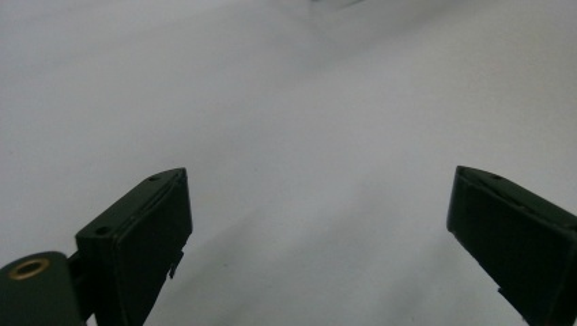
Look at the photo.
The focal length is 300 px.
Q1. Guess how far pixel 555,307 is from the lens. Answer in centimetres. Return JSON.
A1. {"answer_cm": 6.1}

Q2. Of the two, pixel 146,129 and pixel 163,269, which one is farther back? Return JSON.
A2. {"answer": "pixel 146,129"}

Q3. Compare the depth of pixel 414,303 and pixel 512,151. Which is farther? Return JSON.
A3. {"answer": "pixel 512,151"}

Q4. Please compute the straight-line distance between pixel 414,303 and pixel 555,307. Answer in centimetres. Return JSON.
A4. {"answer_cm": 5.5}

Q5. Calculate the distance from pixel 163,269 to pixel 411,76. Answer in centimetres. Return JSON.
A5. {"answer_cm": 17.8}

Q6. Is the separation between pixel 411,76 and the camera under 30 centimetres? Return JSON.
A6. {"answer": true}

